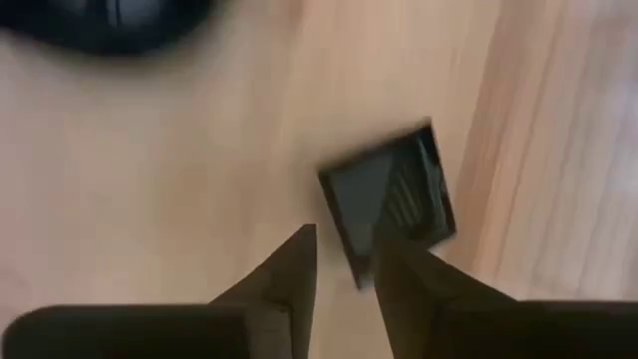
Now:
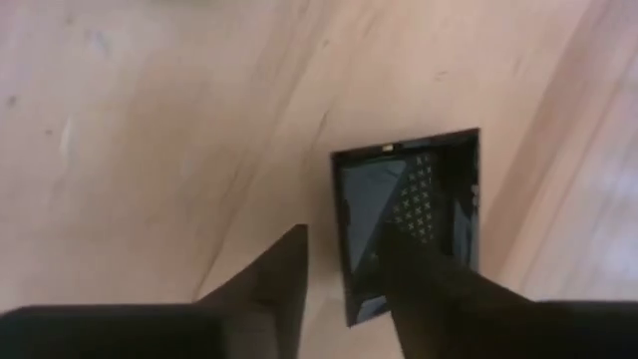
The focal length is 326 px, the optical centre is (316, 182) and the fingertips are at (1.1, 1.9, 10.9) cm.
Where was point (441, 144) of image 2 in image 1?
[397, 140]
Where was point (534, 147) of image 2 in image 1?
[486, 120]
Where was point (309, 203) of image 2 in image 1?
[308, 204]
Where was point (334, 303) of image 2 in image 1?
[344, 280]
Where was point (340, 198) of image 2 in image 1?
[333, 201]
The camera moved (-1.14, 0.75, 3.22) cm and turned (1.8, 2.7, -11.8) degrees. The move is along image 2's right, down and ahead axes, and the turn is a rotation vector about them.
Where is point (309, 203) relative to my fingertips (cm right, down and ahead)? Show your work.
In image 1: (308, 204)
Lens distortion: small
Corrected for the turn = (308, 204) rotated by (-1.8, -2.7, 11.8) degrees = (287, 211)
Disparity in x = 287 - 309 = -22 px
Pixels from centre = 287 - 316 = -29 px
Depth = (focal length × move right - pixels from centre × move ahead) / disparity = (326 × (-1.14) - (-29) × 3.22) / (-22) = (-371.64 - (-93.38)) / (-22) = -278.26 / (-22) = 12.6 cm
Right of the camera = (x - centre x) × depth / focal length = (309 - 316) × 12.6 / 326 = -0.3 cm
Down from the camera = (y - centre y) × depth / focal length = (203 - 182) × 12.6 / 326 = 0.8 cm
Offset = (right, down, depth) - fingertips = (-0.3, 0.8, 12.6) - (1.1, 1.9, 10.9) = (-1.4, -1.1, 1.7) cm
Would closing now pinch that exact spot? no
